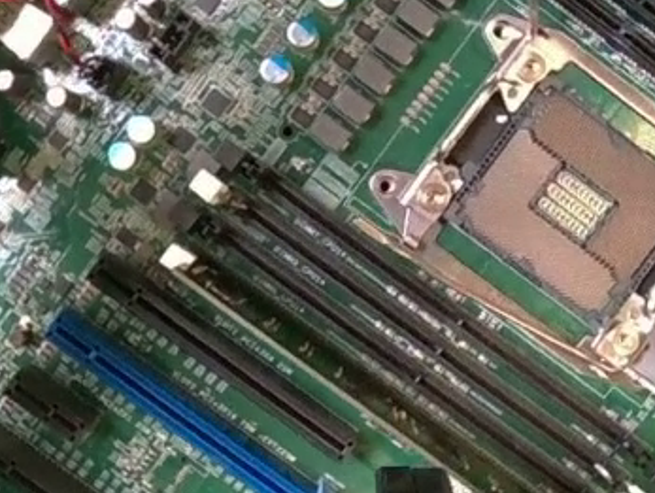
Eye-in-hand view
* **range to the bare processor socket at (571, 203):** 21.6cm
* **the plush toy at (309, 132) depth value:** not in view
